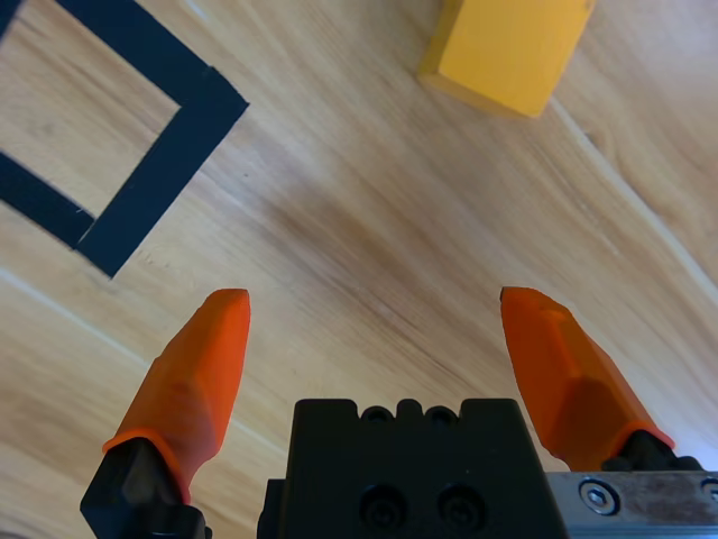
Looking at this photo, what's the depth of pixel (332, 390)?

23.0 cm

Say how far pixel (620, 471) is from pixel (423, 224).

13.2 cm

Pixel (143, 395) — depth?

9.5 cm

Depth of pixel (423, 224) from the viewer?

19.9 cm

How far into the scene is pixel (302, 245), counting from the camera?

20.0 cm

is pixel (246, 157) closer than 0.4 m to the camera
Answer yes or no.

Yes

